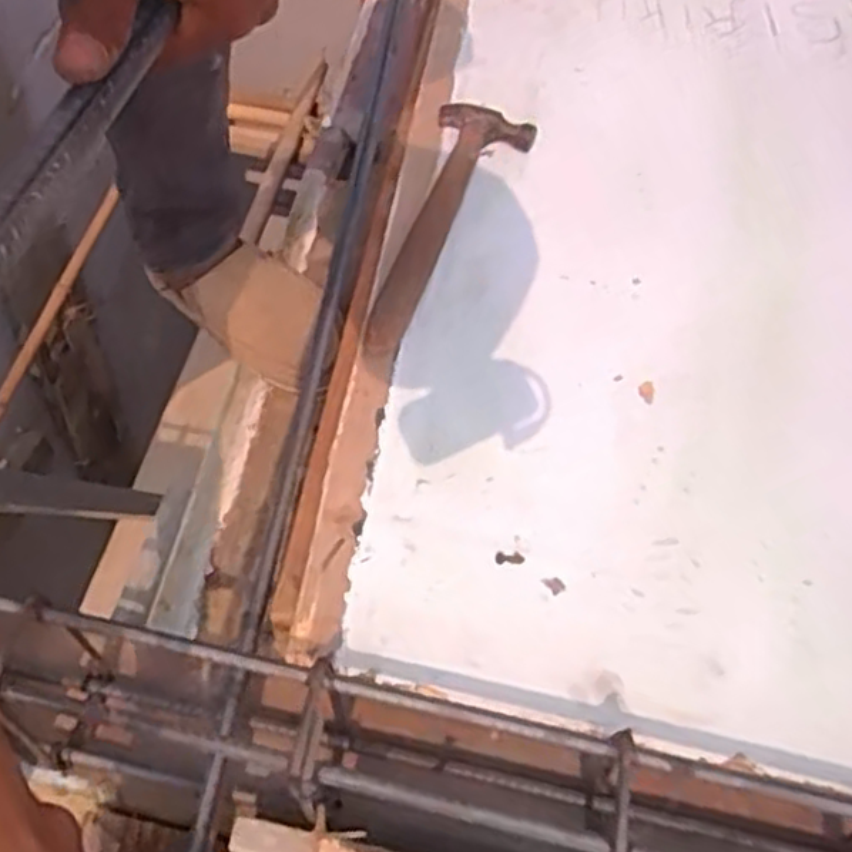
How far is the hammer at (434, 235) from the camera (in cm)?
78.8
